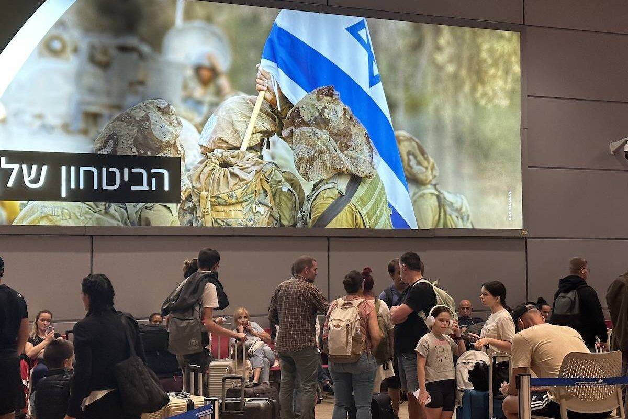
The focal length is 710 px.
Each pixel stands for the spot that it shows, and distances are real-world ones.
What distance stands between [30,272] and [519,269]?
6.28 m

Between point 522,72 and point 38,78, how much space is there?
6.32 metres

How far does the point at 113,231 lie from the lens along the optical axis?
8.04 metres

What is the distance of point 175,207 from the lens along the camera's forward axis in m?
8.27

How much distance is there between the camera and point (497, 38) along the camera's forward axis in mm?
9867

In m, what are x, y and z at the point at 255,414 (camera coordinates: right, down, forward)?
(-0.43, 1.50, 5.22)

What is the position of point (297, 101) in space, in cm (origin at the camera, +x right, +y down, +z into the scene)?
(-21, -134, 887)

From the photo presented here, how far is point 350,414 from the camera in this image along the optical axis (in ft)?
18.3

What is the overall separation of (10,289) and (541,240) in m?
7.35

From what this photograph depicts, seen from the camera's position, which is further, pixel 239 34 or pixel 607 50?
pixel 607 50

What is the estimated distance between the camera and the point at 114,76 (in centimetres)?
812

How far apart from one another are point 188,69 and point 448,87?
3484 millimetres

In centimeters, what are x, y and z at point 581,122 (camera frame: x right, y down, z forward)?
(384, -125, 1023)

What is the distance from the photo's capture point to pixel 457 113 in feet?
31.5

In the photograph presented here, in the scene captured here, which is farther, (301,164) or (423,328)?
(301,164)

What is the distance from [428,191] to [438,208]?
264 millimetres

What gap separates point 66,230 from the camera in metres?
7.87

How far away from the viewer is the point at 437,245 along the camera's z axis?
31.1 feet

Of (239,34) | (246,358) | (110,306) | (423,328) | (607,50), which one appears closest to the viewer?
(110,306)

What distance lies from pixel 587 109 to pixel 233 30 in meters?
5.25

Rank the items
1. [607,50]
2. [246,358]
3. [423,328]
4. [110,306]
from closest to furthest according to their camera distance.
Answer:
[110,306] < [423,328] < [246,358] < [607,50]

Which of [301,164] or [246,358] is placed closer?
[246,358]

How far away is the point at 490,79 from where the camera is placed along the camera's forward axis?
32.1ft
